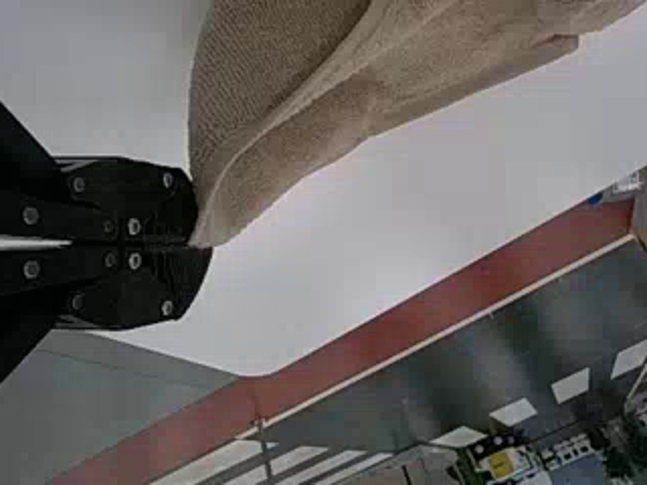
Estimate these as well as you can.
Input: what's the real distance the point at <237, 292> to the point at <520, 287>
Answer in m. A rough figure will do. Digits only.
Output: 2.77
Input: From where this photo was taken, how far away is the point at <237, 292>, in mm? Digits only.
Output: 432
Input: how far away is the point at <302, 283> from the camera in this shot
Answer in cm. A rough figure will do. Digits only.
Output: 45
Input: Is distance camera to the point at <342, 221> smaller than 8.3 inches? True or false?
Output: false
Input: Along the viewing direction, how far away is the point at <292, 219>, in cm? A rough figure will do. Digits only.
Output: 37
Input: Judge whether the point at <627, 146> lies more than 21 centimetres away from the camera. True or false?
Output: true
